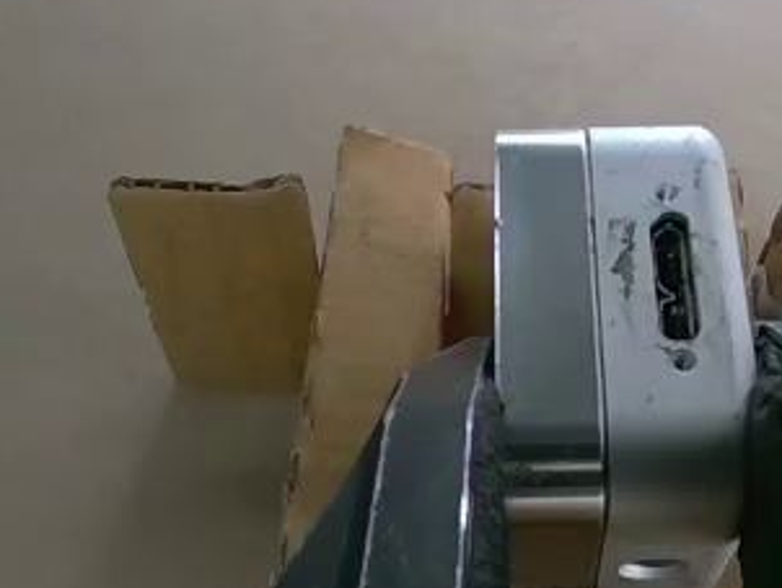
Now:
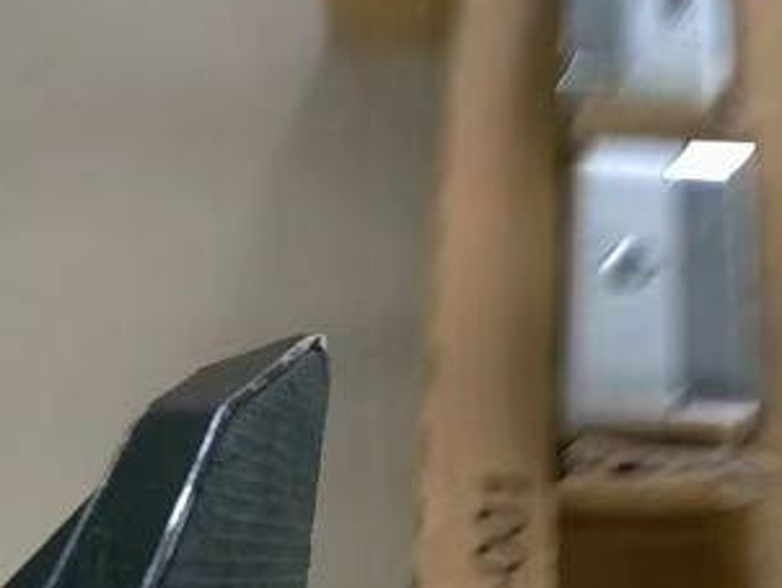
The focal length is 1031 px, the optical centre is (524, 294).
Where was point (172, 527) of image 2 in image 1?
on the gripper
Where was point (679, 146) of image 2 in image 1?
moved
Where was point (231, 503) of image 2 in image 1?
on the gripper
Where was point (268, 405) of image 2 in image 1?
on the gripper
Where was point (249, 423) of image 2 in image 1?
on the gripper
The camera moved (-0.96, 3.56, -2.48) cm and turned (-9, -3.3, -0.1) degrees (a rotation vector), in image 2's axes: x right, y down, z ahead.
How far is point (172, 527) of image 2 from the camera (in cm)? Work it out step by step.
Match in image 1: it moves with the camera, so can't triangulate
Depth ≈ 6.5 cm
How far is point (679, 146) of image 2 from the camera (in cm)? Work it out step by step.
Match in image 1: it moved, so can't triangulate
Depth ≈ 13.9 cm
